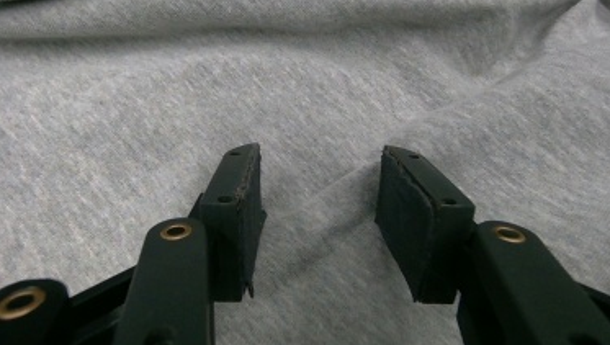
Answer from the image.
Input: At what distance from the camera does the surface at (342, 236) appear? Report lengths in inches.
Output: 4.2in
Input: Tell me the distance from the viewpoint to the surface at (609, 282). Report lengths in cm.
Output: 10.2cm
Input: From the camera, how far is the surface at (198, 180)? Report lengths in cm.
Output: 10.9cm
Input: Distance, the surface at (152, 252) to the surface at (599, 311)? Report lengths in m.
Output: 0.070m
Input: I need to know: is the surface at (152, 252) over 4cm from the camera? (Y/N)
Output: Y
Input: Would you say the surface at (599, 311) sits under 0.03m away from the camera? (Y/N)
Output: N
